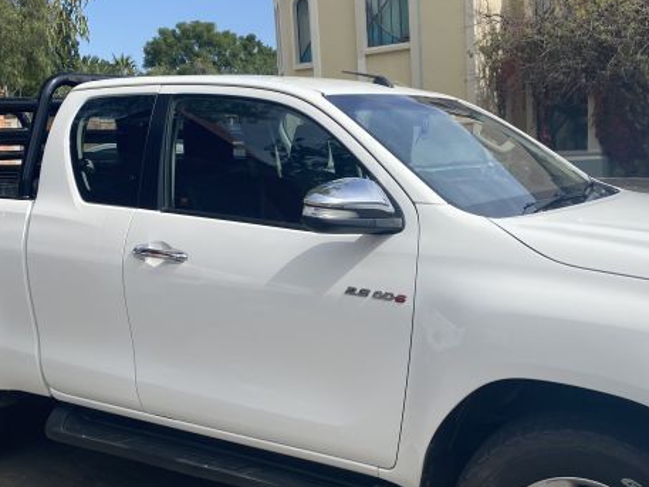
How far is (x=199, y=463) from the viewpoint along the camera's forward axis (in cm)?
387

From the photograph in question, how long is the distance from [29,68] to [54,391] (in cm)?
2371

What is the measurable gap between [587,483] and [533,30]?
18.8m

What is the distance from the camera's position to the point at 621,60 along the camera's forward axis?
61.9ft

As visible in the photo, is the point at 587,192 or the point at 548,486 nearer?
the point at 548,486

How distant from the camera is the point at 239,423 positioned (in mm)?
3769

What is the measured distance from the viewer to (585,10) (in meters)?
19.5

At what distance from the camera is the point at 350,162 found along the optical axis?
3631 mm

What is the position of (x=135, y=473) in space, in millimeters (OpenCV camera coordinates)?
(-993, 1210, 5037)

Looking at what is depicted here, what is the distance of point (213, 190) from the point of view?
157 inches

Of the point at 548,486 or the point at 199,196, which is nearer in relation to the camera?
the point at 548,486

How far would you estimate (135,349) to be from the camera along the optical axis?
4082mm

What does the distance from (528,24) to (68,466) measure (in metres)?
17.8

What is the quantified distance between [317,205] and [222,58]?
7634 centimetres

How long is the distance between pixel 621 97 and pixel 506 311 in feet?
60.2

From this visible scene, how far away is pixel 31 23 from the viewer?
23.5m

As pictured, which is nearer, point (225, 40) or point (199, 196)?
point (199, 196)

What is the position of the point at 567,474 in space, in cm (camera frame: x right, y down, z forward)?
(76, 72, 298)

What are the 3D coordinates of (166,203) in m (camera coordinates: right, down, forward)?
(-0.67, -0.17, 4.08)

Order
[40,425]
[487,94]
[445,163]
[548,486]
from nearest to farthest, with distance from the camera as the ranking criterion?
[548,486]
[445,163]
[40,425]
[487,94]

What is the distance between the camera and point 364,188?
335 centimetres

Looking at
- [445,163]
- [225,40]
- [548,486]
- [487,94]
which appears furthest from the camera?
[225,40]

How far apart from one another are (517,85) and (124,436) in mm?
19074
